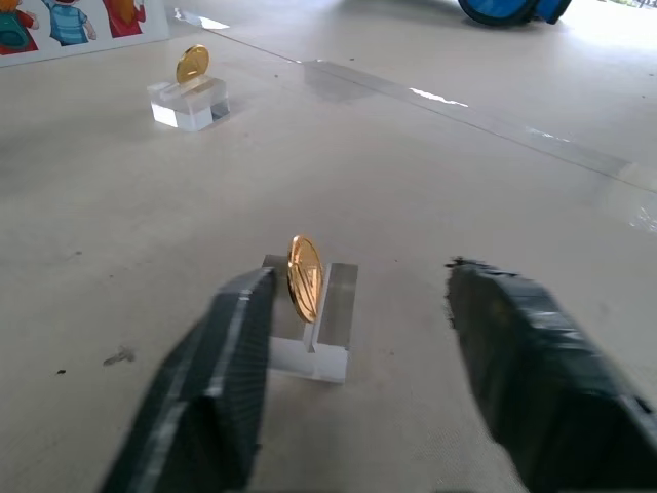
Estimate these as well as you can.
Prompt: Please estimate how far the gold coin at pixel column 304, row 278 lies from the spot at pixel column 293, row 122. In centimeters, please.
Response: 13.2 centimeters

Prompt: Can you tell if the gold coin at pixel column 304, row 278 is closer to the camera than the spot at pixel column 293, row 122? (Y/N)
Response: Y

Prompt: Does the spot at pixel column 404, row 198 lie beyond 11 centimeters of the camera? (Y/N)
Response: Y

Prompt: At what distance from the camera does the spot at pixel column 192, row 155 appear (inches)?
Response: 8.0 inches

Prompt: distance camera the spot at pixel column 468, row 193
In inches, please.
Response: 7.1 inches

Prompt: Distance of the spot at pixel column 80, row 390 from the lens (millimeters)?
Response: 113 millimeters

